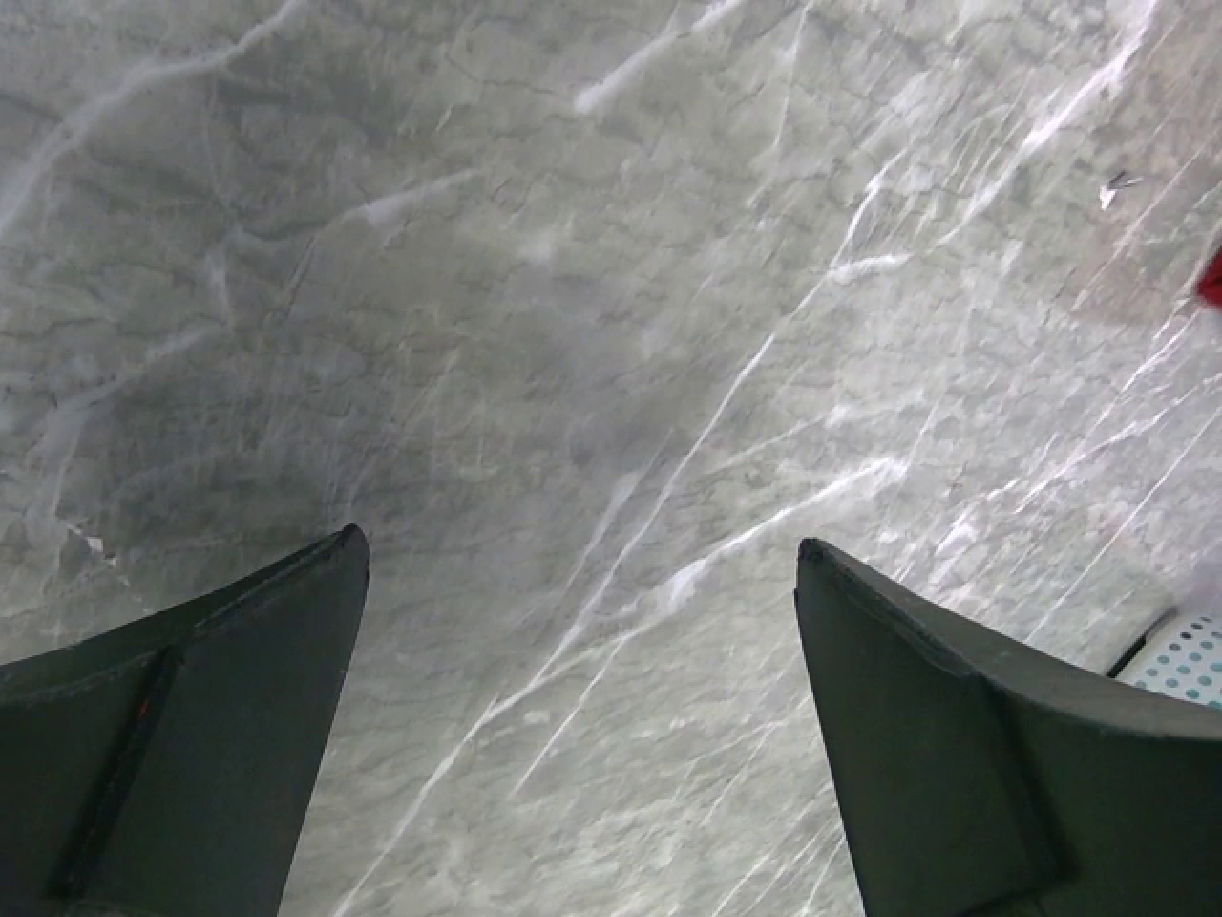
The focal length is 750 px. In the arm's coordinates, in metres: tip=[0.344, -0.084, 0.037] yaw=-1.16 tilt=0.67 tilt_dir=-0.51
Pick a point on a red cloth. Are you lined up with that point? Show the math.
Red cloth: pixel (1211, 281)
Going straight down, the gripper lands at: (517, 490)
Error right in the picture ≈ 0.310 m
Error up in the picture ≈ 0.009 m
Picture right, in the arm's axes = (cos(yaw), sin(yaw)) = (cos(-1.16), sin(-1.16)) = (0.399, -0.917)
Picture up, in the arm's axes = (-sin(yaw), cos(yaw)) = (0.917, 0.399)
Move = error right × picture right + error up × picture up = 0.310 × (0.399, -0.917) + 0.009 × (0.917, 0.399) = (0.132, -0.281) m
Goal = tip + move = (0.344, -0.084) + (0.132, -0.281) = (0.476, -0.365) m
Length of the move = √(0.132² + (-0.281)²) = 0.310 m
Lined up (within 0.02 m)? 0.310 ≥ 0.02, so no
